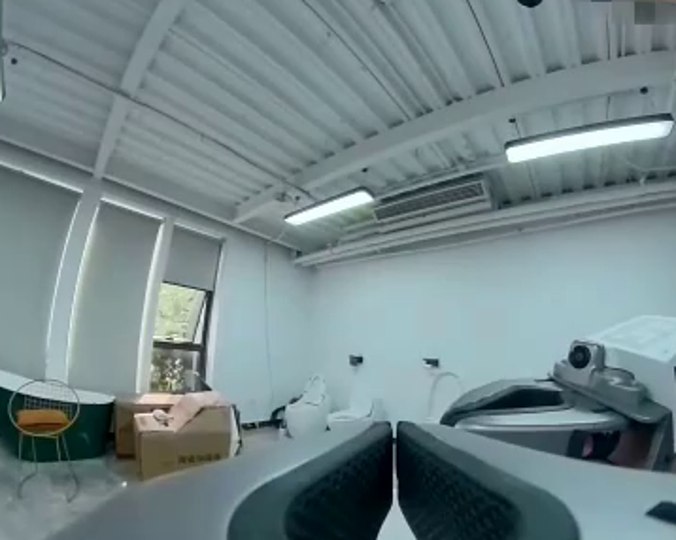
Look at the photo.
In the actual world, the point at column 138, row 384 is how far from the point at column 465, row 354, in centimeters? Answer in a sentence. The point at column 465, row 354 lies at a distance from the point at column 138, row 384 of about 395.7 cm.
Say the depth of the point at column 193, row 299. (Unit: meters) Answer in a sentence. Relative to the camera, the point at column 193, row 299 sits at a depth of 3.842 m.
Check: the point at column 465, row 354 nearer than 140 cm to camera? No.
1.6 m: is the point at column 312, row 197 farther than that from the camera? Yes.
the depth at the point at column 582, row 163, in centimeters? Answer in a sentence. From where the picture was taken, the point at column 582, row 163 is about 209.9 cm away.
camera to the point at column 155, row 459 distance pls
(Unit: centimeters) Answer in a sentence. The range from the camera to the point at column 155, row 459 is 193.8 cm.
